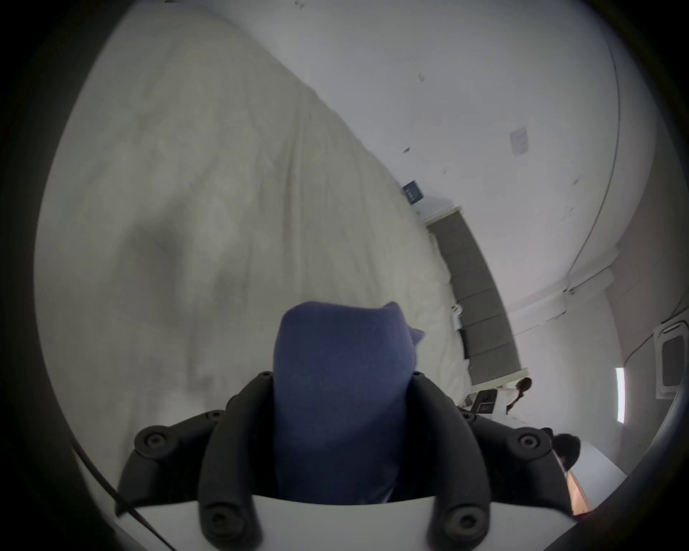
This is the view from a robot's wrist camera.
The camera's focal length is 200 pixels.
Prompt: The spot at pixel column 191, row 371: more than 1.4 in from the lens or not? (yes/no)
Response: Yes

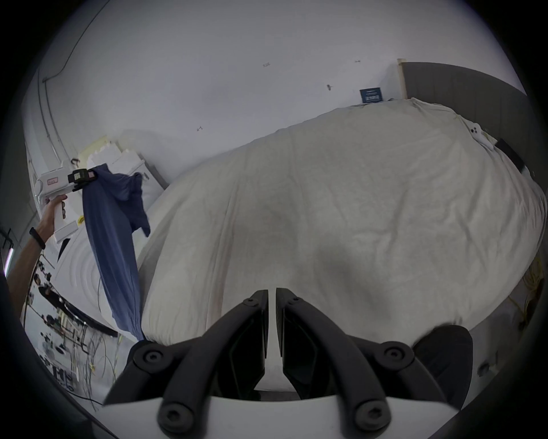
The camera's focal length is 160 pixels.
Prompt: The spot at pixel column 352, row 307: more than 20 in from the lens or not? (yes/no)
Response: No

